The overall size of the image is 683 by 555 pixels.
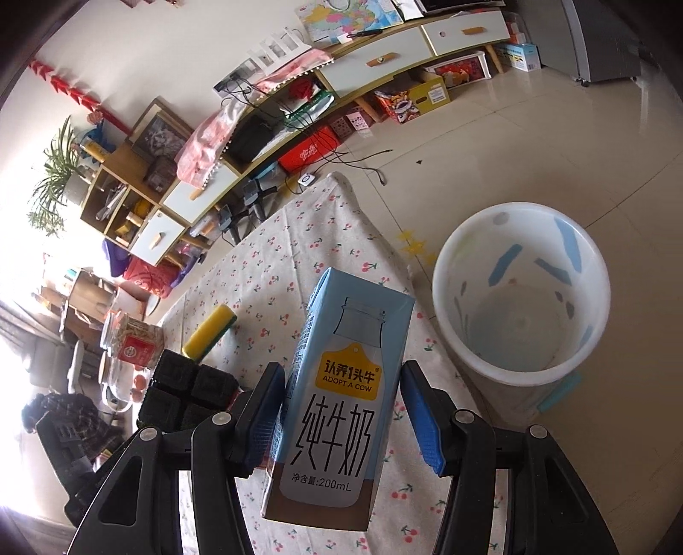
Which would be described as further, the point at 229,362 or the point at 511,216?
the point at 229,362

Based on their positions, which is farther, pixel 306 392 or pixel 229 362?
pixel 229 362

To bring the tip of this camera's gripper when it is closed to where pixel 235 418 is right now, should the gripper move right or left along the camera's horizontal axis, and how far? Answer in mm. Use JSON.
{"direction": "left", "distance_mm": 37}

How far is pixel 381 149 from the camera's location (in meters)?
0.890

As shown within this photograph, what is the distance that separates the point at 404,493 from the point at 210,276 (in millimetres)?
481

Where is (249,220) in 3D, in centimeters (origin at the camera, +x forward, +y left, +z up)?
(117.6, 45.8, 39.1)

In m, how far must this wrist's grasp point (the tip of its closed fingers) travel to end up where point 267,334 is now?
0.218

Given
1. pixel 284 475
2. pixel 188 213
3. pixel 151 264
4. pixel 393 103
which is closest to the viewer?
pixel 284 475

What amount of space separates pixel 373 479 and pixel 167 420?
0.259 meters

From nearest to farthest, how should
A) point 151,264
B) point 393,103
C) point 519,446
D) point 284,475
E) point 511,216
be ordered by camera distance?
point 519,446, point 284,475, point 511,216, point 393,103, point 151,264

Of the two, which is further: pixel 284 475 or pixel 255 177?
pixel 255 177

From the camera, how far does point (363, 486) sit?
0.089 meters

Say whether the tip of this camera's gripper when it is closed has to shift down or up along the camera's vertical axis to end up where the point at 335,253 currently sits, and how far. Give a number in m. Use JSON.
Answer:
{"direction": "up", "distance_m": 0.095}

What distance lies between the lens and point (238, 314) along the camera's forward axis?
374 mm

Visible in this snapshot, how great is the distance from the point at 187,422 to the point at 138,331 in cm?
35.3

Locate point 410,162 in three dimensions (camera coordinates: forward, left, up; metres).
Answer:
(0.780, -0.227, 0.468)

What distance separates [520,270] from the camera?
1.044ft

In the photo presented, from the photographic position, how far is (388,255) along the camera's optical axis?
29.3 centimetres

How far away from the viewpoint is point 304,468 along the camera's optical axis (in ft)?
0.287

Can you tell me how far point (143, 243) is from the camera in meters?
1.083

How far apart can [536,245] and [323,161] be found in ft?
3.362

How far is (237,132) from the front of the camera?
907 millimetres

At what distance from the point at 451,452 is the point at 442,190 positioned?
0.748 metres

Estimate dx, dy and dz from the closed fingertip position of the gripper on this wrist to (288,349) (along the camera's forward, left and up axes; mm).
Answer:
(165, 64, -19)

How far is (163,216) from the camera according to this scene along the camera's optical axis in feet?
3.331

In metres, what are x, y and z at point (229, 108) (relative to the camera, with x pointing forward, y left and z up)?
(0.794, 0.468, 0.791)

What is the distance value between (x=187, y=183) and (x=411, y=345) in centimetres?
117.9
